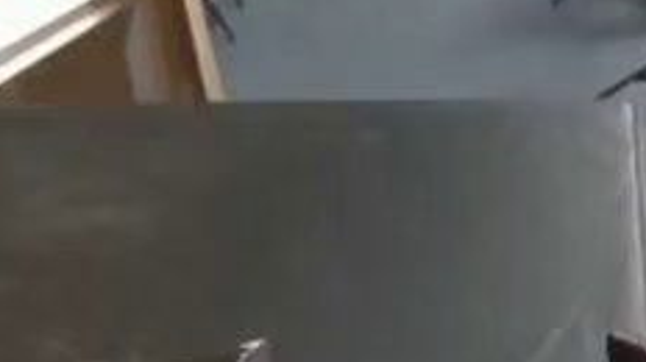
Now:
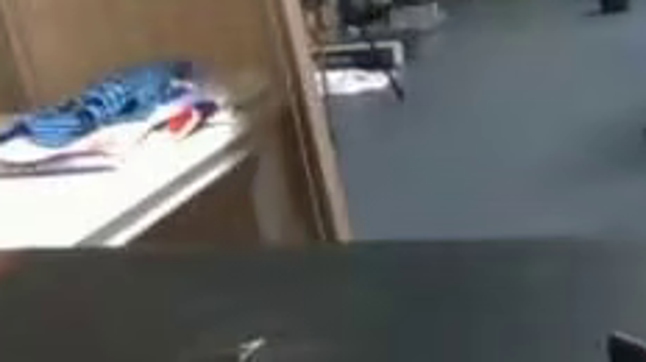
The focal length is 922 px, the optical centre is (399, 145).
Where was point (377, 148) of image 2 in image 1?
[284, 12]
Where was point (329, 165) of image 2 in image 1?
[199, 24]
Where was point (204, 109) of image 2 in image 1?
out of view
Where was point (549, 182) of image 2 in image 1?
[454, 50]
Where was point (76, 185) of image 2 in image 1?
out of view
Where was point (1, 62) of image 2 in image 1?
out of view
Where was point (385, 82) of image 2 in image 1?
out of view
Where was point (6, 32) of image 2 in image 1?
out of view
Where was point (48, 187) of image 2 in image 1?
out of view
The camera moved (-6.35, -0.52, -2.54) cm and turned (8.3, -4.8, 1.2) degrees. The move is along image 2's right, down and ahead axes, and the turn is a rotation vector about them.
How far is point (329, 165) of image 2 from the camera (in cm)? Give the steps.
Same point in image 1: (199, 24)
Lens distortion: small
Corrected for the turn = (199, 24) rotated by (-8.3, 4.8, -1.2) degrees = (279, 162)
Disparity in x = 279 − 329 = -50 px
Pixels from centre = 279 − 399 = -120 px
Depth = (focal length × move right − pixels from centre × move ahead) / disparity = (922 × (-6.35) − (-120) × (-2.54)) / (-50) = (-5854.7 − 304.8) / (-50) = -6159.5 / (-50) = 123.2 cm
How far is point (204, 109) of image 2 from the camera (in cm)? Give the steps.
Same point in image 1: out of view, so can't triangulate
Depth ≈ 122.4 cm
